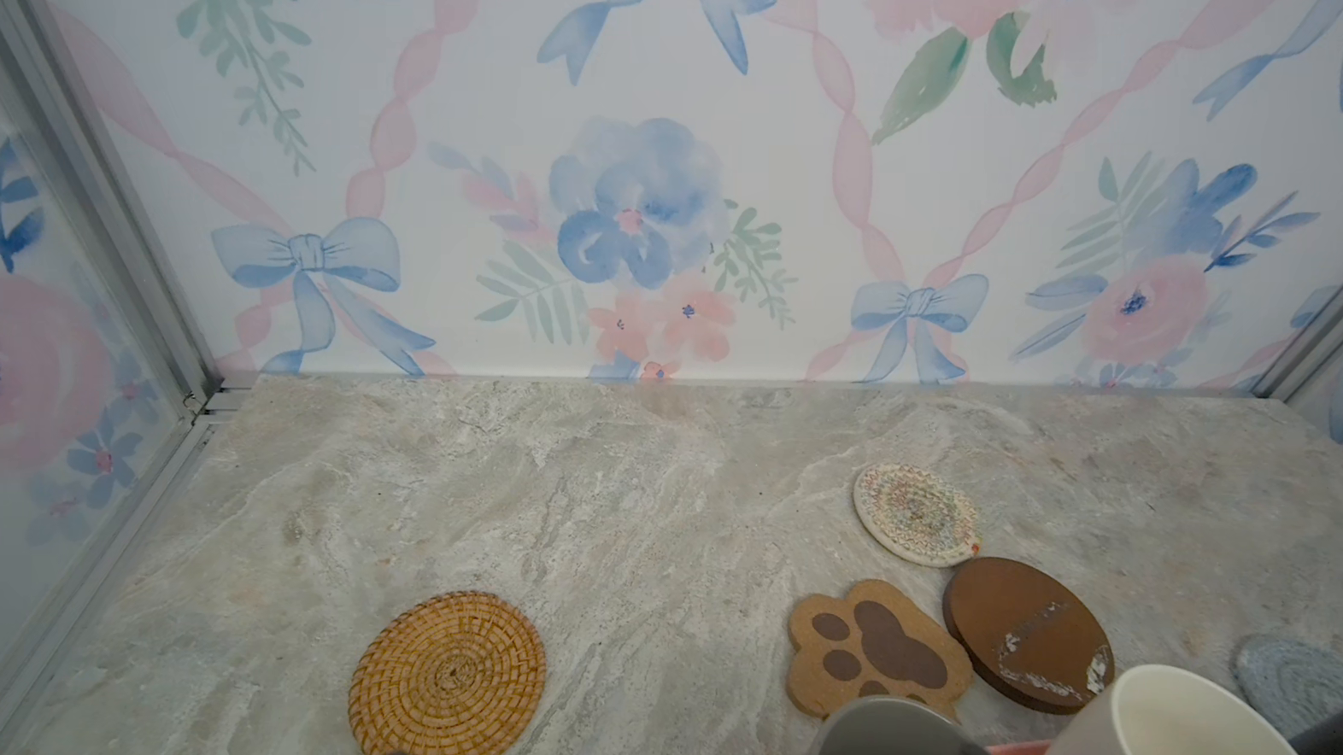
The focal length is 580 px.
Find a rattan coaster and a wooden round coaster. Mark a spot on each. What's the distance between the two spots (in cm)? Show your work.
Rattan coaster: pixel (450, 671), depth: about 33.2 cm
Wooden round coaster: pixel (1031, 636), depth: about 38.4 cm
Gap in the image plane: about 36.7 cm
Depth gap = 38.4 - 33.2 = 5.2 cm
Total distance = sqrt(gap in the image plane^2 + depth gap^2) = sqrt(36.7^2 + 5.2^2) = 37.1 cm
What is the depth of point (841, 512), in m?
0.46
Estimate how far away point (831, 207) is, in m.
0.51
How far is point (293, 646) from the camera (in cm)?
33.8
